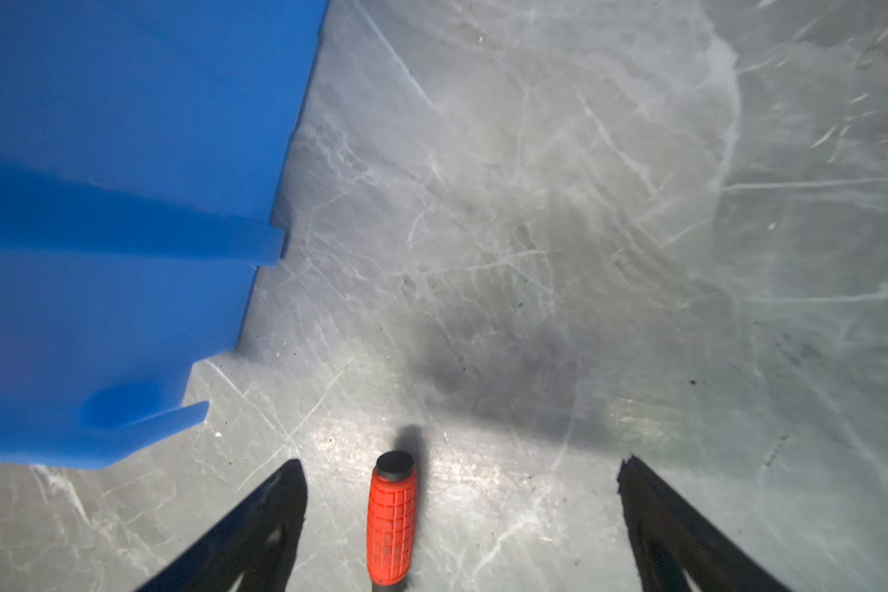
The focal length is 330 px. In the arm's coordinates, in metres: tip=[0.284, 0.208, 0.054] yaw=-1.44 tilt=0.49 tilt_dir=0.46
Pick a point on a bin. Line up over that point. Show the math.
Bin: at (129, 231)
Where the gripper would land: (478, 419)
Error right in the picture ~ -0.081 m
Error up in the picture ~ 0.063 m
Picture right, in the arm's axes = (cos(yaw), sin(yaw)) = (cos(-1.44), sin(-1.44)) = (0.130, -0.991)
Picture up, in the arm's axes = (-sin(yaw), cos(yaw)) = (0.991, 0.130)
Move = error right * picture right + error up * picture up = -0.081 * (0.130, -0.991) + 0.063 * (0.991, 0.130) = (0.052, 0.088) m
New position = tip + move = (0.284, 0.208) + (0.052, 0.088) = (0.336, 0.296) m
Length of the move = sqrt(0.052**2 + 0.088**2) = 0.102 m
Lined up to begin with (within 0.02 m)? 0.102 >= 0.02, so no
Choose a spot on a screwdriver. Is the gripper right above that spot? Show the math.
Screwdriver: at (392, 518)
Where the gripper would land: (478, 419)
Error right in the picture ~ -0.030 m
Error up in the picture ~ -0.030 m
Picture right, in the arm's axes = (cos(yaw), sin(yaw)) = (cos(-1.44), sin(-1.44)) = (0.130, -0.991)
Picture up, in the arm's axes = (-sin(yaw), cos(yaw)) = (0.991, 0.130)
Move = error right * picture right + error up * picture up = -0.030 * (0.130, -0.991) + (-0.030) * (0.991, 0.130) = (-0.034, 0.026) m
New position = tip + move = (0.284, 0.208) + (-0.034, 0.026) = (0.250, 0.234) m
Length of the move = sqrt((-0.034)**2 + 0.026**2) = 0.043 m
Lined up (within 0.02 m)? 0.043 >= 0.02, so no
